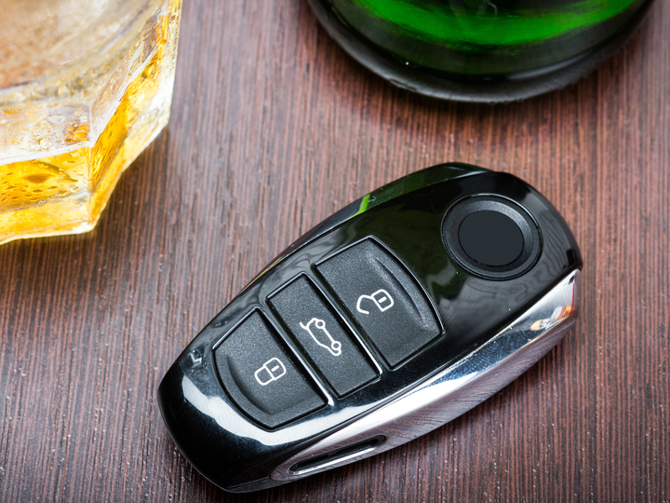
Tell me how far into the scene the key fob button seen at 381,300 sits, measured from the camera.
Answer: ~20.5 cm
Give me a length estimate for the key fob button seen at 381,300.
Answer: ~1.9 cm
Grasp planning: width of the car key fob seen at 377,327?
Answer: ~3.6 cm
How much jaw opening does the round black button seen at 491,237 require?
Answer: ~1.6 cm
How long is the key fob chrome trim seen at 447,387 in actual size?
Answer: ~5.4 cm
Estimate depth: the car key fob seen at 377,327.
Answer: ~20.4 cm
